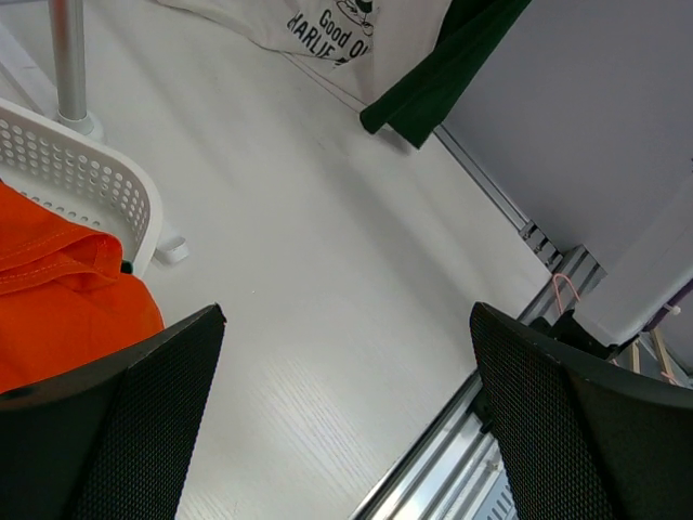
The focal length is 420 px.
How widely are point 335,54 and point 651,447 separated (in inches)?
28.01

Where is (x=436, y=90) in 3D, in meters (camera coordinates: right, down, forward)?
(0.112, -0.223, 0.543)

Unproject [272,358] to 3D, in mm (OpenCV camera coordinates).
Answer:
(-83, 101, 450)

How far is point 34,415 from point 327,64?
2.264 feet

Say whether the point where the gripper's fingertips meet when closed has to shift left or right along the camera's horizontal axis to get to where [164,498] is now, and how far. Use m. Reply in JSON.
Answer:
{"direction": "left", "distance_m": 0.043}

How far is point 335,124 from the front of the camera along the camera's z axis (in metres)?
0.636

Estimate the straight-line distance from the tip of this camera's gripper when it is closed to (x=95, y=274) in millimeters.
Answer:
245

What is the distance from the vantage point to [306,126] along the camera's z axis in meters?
0.610

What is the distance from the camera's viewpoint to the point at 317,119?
2.048 feet

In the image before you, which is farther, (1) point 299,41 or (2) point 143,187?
(1) point 299,41

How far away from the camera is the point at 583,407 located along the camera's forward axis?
78 mm

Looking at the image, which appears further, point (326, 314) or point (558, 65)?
point (558, 65)

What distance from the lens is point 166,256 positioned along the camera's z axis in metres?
0.436

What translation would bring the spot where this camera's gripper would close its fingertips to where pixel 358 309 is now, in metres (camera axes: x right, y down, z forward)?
(0.013, 0.038, 0.368)

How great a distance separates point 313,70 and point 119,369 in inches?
25.68

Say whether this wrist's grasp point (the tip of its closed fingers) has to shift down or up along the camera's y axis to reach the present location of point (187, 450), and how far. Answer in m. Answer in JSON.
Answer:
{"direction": "down", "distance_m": 0.034}

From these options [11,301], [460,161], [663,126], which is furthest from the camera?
[460,161]

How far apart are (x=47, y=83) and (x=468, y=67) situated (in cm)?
47.8

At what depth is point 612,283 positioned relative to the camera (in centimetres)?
43.1

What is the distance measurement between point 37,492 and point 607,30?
735 mm

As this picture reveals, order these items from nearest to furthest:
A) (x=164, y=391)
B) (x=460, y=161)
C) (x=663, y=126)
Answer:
(x=164, y=391)
(x=663, y=126)
(x=460, y=161)

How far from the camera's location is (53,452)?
0.065m

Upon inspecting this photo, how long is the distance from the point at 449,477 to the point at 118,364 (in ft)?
1.540

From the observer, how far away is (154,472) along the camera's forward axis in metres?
0.097

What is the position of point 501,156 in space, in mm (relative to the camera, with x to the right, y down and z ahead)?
(274, -193, 762)

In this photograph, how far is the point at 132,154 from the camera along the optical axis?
0.483 metres
